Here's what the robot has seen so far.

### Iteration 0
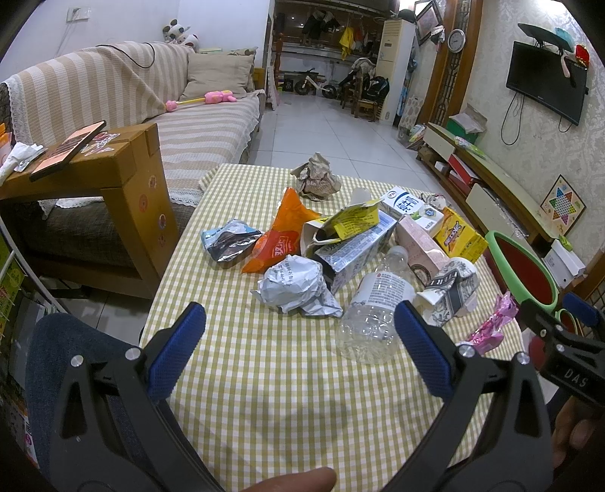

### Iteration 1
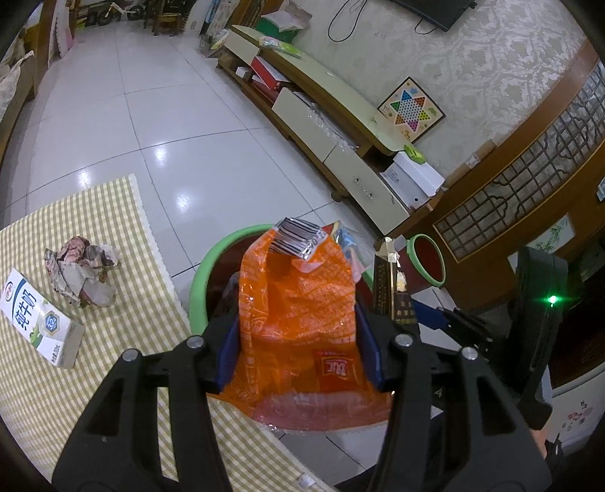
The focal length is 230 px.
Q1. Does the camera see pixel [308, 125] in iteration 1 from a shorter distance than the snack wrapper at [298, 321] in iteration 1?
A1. No

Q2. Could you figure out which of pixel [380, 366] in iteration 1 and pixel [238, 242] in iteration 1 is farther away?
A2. Pixel [238, 242] in iteration 1

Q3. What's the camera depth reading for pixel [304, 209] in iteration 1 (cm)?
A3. About 103.3 centimeters

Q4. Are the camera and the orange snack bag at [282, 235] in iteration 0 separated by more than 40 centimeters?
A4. No

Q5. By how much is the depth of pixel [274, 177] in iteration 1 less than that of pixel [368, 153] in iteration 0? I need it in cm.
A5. 79.6 centimeters

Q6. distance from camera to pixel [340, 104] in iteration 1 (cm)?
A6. About 93.6 centimeters

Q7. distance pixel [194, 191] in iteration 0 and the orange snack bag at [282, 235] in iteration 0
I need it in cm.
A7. About 33.6 centimeters

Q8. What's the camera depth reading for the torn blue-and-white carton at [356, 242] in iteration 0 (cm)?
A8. About 26.5 centimeters

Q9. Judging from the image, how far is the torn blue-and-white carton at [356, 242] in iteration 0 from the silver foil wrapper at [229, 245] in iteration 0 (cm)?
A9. About 14.8 centimeters

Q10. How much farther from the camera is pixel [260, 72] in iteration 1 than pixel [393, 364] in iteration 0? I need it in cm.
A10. 92.4 centimeters

